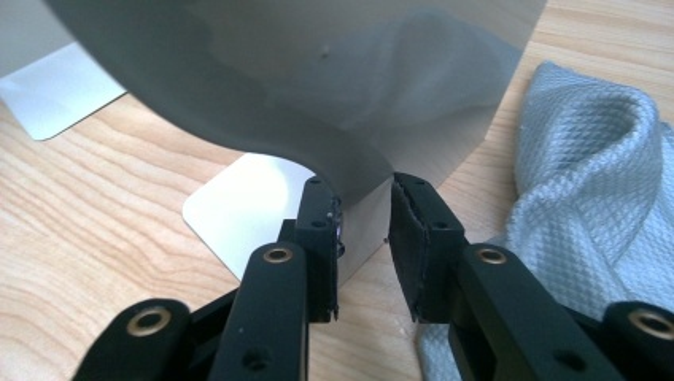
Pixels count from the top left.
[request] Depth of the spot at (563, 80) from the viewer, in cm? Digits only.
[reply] 16.5
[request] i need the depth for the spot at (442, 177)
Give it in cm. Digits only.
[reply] 16.4
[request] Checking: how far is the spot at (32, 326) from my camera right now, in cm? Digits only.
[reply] 14.3
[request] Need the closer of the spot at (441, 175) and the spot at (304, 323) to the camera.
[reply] spot at (304, 323)
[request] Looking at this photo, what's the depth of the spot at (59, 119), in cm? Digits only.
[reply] 21.2
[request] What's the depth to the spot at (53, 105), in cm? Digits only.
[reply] 21.9
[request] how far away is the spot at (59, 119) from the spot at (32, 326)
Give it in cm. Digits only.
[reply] 12.9
